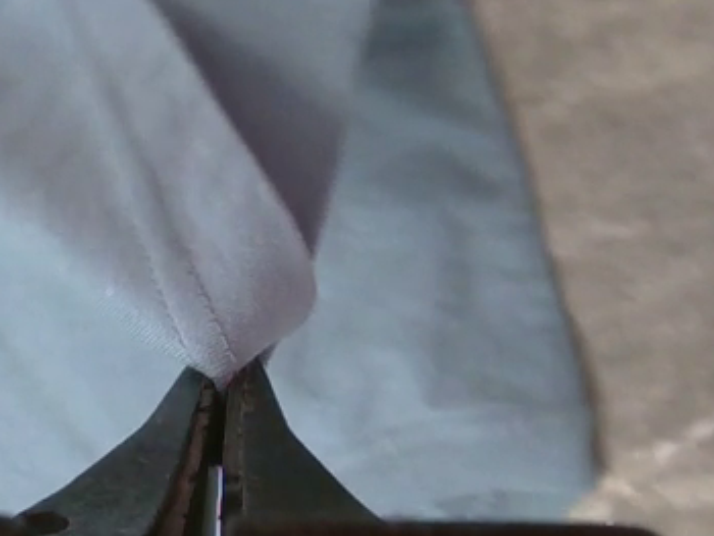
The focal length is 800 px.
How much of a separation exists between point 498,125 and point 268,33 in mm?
69

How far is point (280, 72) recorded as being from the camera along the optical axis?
0.23 meters

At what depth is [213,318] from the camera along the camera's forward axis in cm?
13.7

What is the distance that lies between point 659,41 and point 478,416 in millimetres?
117

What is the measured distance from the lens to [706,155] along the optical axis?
0.739 ft

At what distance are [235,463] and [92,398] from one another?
19.9 cm

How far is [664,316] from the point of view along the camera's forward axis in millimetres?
238

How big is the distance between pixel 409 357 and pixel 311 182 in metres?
0.06

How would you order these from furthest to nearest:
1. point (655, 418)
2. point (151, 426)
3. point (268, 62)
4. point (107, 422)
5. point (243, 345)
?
point (107, 422) → point (655, 418) → point (268, 62) → point (243, 345) → point (151, 426)

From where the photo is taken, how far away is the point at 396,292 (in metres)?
0.25

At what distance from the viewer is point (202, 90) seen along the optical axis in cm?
22.4

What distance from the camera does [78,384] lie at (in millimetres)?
273

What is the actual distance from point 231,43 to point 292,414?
11.7 cm

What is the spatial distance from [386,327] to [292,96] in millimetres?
76

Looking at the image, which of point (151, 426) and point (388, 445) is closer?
point (151, 426)

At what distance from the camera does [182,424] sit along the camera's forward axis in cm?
10.4

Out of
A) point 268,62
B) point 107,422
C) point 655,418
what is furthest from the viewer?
point 107,422

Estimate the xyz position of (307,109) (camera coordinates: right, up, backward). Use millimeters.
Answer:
(-14, 45, -226)

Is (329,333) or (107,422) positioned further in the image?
(107,422)

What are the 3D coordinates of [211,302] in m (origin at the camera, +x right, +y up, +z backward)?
(-0.026, -0.006, -0.138)

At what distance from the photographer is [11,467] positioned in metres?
0.28

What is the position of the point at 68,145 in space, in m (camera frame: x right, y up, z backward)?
(-0.087, 0.037, -0.232)

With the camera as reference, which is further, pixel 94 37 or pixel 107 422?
pixel 107 422
